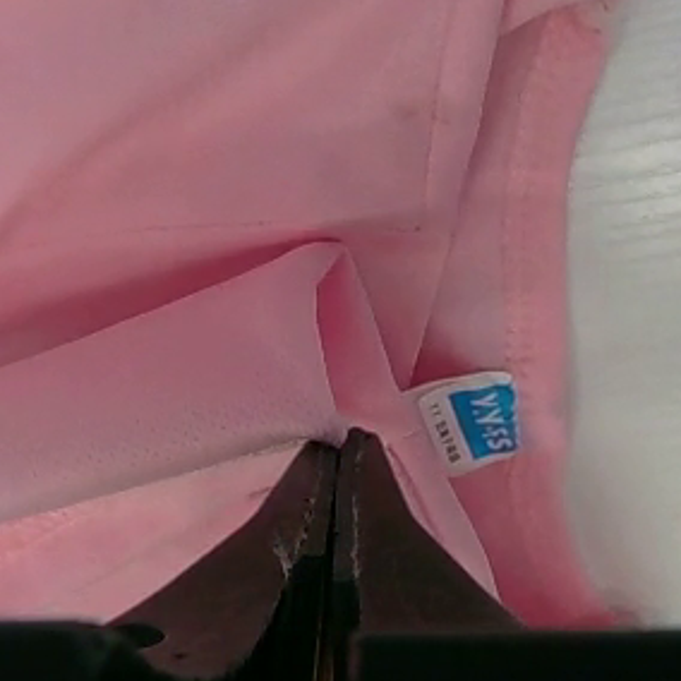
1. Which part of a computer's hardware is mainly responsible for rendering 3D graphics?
The GPU (graphics processing unit)
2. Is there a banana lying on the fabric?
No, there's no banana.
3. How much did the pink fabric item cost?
I can't tell its price from the photo.
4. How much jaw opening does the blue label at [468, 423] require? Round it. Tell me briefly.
My estimate is 2 centimetres.
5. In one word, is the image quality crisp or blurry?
Blurry
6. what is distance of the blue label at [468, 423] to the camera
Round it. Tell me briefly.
Depth: 21 centimetres.
